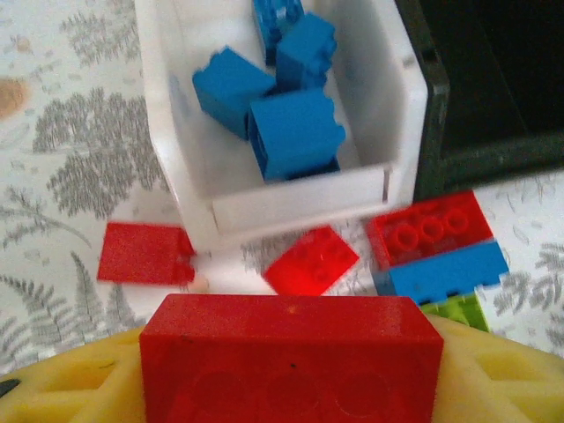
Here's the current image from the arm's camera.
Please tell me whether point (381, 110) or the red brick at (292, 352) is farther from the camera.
point (381, 110)
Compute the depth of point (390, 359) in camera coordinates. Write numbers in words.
seven centimetres
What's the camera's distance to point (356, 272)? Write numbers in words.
twenty-one centimetres
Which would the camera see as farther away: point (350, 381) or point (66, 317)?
point (66, 317)
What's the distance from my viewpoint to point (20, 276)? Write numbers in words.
twenty centimetres
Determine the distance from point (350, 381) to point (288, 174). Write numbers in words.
thirteen centimetres
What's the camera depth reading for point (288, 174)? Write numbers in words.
nineteen centimetres
